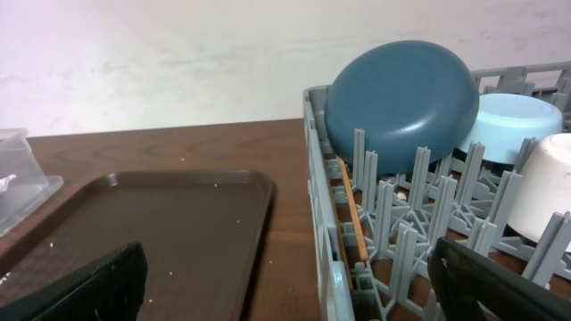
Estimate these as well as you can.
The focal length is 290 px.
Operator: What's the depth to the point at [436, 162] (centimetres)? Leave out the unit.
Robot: 36.3
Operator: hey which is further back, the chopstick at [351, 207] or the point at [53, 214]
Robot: point at [53, 214]
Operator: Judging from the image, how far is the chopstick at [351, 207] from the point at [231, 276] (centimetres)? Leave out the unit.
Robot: 14.9
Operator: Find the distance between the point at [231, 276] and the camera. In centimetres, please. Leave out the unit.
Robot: 29.0
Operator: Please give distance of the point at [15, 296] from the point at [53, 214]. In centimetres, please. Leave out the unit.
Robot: 12.4
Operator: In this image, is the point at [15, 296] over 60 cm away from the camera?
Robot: Nope.
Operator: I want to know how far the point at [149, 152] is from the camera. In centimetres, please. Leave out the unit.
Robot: 55.4
